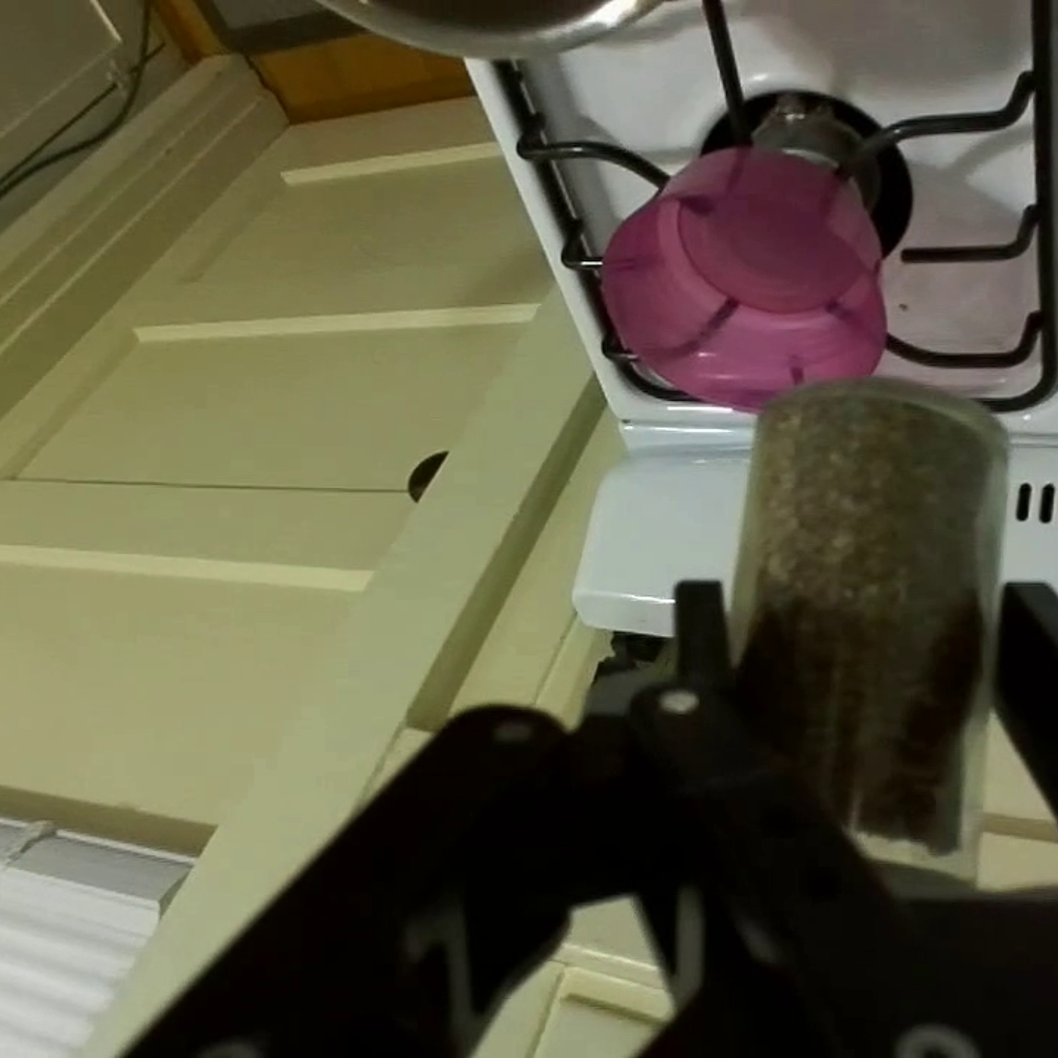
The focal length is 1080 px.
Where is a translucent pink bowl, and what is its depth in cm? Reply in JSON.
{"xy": [742, 262], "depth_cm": 47.7}
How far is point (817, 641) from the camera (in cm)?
15.0
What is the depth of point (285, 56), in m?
1.75
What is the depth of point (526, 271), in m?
1.24
